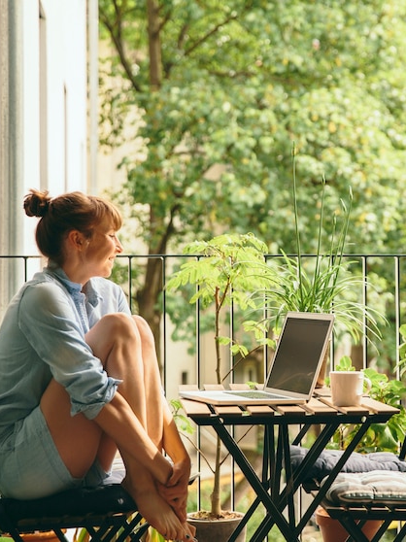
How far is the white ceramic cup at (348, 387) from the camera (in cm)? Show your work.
Endpoints: (346, 371), (346, 407)
Physical size ≈ 10.6 cm
Size in the image = 407 - 371 = 36 px
Focal length ≈ 940 px
Distance from the camera = focal length · physical size / size in the image = 940 · 10.6 / 36 = 276.8 cm
